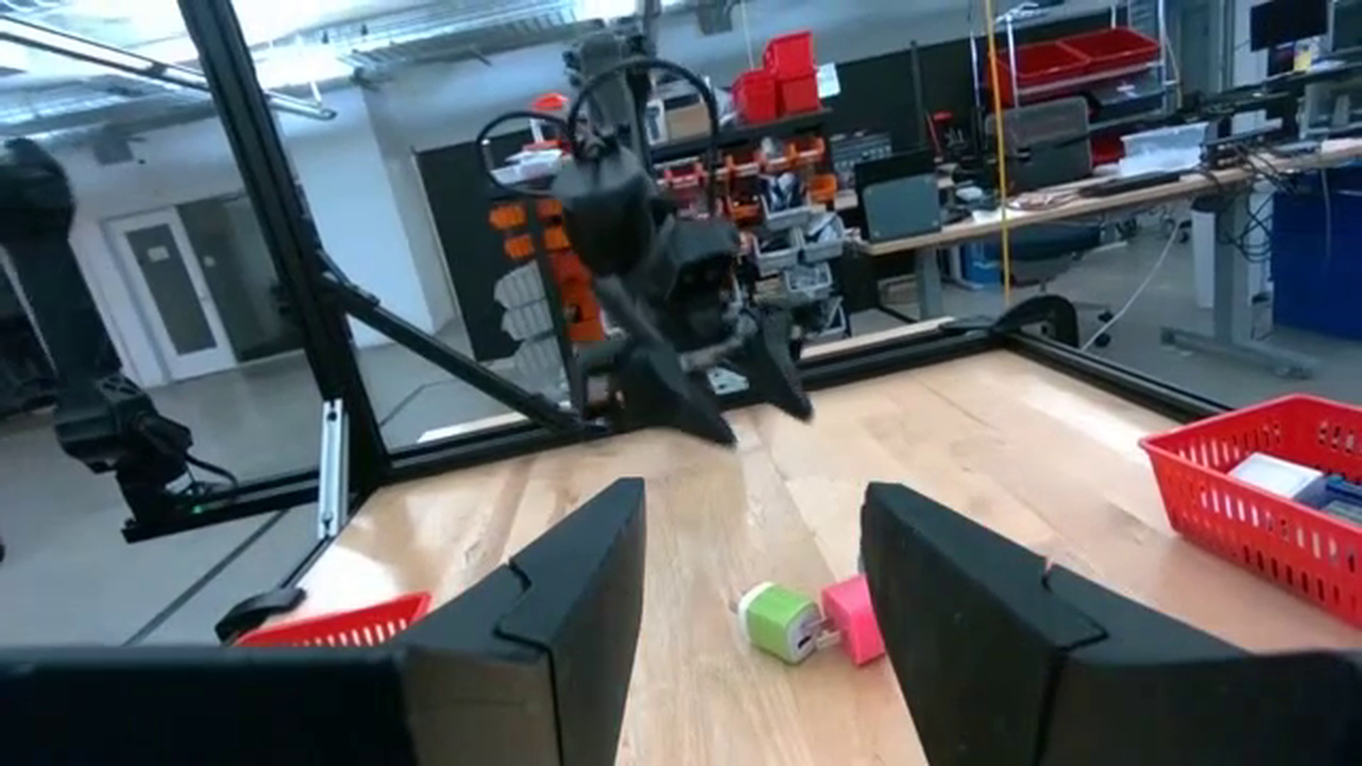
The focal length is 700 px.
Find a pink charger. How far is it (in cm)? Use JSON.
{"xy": [848, 609], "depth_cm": 34.6}
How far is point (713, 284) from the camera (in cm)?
46.6
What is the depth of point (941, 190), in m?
2.460
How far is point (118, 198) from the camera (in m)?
4.104
